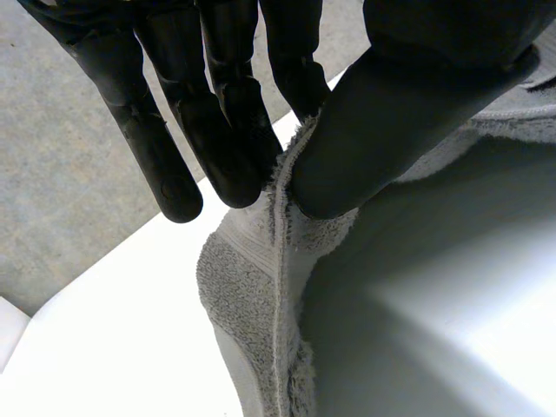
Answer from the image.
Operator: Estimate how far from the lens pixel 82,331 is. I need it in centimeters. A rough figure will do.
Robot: 50 cm
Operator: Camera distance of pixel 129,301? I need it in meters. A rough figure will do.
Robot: 0.50 m
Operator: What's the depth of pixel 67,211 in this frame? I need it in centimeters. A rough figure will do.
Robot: 65 cm
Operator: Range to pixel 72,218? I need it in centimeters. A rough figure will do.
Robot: 65 cm
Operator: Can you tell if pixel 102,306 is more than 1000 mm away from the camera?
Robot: no
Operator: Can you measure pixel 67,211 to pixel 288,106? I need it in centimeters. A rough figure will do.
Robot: 51 cm
